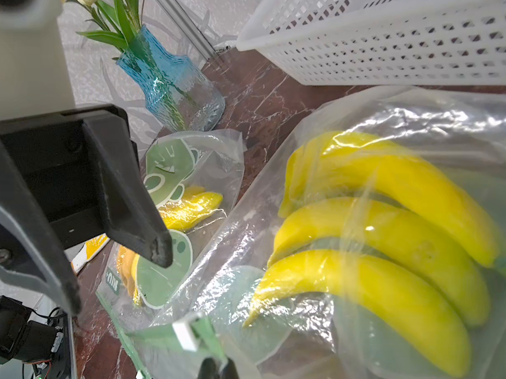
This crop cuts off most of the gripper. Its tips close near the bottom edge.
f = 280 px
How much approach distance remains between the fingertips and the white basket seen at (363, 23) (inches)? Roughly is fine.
7in in the pointing direction.
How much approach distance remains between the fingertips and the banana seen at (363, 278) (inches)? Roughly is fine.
3in in the pointing direction.
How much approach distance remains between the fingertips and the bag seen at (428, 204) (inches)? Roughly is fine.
3in in the pointing direction.
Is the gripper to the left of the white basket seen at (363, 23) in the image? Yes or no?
Yes
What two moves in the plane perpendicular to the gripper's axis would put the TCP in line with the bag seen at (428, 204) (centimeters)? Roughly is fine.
The in-plane displacement from the gripper axis to the bag seen at (428, 204) amounts to 12cm right and 2cm up.
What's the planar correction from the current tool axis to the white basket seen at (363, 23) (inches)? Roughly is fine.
Aligning the claw with the white basket seen at (363, 23) in the end effector's frame takes 4in right and 4in up.
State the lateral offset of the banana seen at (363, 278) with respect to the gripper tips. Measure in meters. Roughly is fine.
0.09m right to line up with the banana seen at (363, 278).
